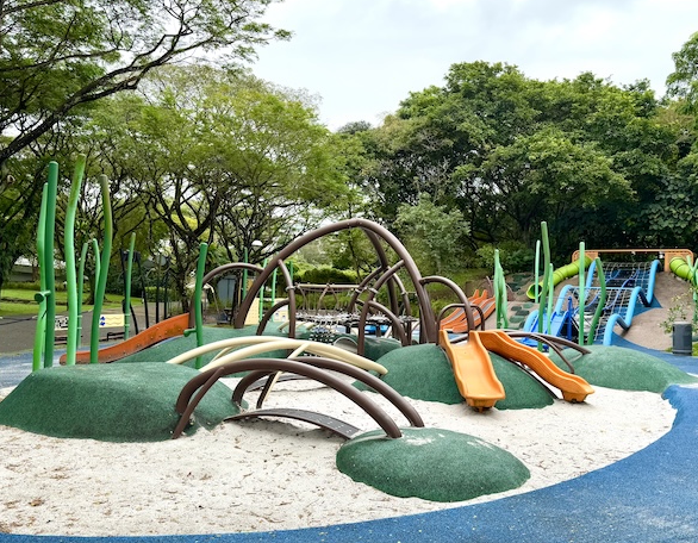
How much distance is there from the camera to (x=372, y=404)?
4484 millimetres

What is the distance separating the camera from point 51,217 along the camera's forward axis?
7217 mm

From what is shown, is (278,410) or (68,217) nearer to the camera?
(278,410)

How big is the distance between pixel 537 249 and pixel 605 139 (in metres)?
17.8

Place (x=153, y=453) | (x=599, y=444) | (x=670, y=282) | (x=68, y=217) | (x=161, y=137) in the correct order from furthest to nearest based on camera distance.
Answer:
(x=670, y=282) → (x=161, y=137) → (x=68, y=217) → (x=599, y=444) → (x=153, y=453)

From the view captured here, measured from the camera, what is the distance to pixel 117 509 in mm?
3521

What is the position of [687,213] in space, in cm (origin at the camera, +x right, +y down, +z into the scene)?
(1489, -254, 2755)

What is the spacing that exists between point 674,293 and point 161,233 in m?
23.4

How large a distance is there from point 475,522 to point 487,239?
3200 cm

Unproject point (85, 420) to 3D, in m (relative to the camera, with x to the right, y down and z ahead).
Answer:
(-2.17, 1.23, 5.10)

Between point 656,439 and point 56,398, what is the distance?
5.35m

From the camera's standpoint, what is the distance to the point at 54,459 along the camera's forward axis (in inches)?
176

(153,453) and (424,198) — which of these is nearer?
(153,453)

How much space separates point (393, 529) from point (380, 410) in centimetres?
133

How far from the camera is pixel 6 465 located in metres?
4.35

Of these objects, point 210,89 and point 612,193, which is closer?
point 210,89

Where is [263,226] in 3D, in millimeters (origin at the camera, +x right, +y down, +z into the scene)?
(-3333, -1746, 24405)

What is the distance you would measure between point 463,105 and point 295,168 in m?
14.7

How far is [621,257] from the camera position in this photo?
30.1 m

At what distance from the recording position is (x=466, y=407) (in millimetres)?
6853

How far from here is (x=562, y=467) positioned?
4.78m

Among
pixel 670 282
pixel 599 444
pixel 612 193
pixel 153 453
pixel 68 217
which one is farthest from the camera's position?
pixel 612 193

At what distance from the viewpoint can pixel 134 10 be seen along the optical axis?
487 inches
